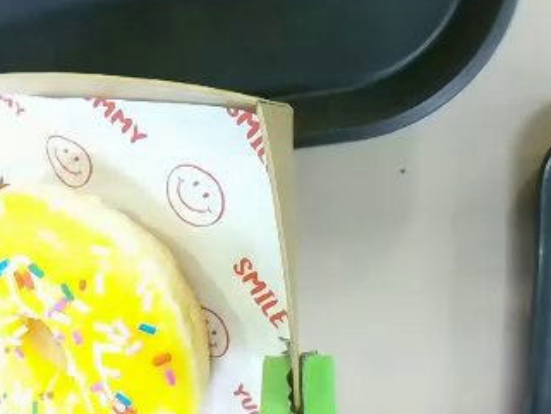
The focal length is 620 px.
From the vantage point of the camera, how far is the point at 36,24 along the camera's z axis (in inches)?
11.43

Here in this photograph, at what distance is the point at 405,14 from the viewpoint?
0.885 feet

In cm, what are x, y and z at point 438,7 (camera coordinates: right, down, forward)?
(7.4, -9.1, 26.7)

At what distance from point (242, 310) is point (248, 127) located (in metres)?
0.045

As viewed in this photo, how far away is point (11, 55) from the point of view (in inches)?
11.68

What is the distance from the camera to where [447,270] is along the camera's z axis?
1.064 ft

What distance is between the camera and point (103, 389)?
0.162 m

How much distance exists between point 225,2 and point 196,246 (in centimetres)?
16.6

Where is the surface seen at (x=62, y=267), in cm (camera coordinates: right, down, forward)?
(-5.3, 1.5, 15.0)

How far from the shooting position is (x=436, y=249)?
32.0 cm

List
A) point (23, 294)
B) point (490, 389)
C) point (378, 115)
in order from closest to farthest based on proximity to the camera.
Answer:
point (23, 294) → point (378, 115) → point (490, 389)

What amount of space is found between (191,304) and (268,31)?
0.168 m

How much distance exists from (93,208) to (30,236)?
0.063ft

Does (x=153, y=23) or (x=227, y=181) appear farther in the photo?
(x=153, y=23)

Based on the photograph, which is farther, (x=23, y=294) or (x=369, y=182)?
(x=369, y=182)

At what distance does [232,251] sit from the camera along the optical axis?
146 mm

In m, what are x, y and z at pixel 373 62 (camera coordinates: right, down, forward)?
(0.045, -0.067, 0.280)

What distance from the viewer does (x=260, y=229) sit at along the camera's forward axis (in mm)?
143

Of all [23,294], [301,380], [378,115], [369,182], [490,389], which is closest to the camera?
[301,380]

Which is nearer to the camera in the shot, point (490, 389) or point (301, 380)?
point (301, 380)

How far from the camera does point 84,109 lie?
0.484 ft

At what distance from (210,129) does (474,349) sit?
0.261 m

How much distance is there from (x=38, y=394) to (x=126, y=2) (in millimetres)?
190
